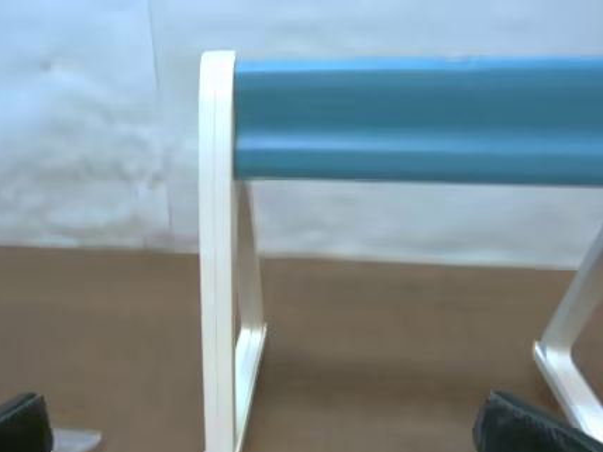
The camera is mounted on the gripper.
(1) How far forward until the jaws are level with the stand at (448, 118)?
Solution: 201 mm
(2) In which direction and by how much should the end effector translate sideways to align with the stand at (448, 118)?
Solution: 104 mm to the right
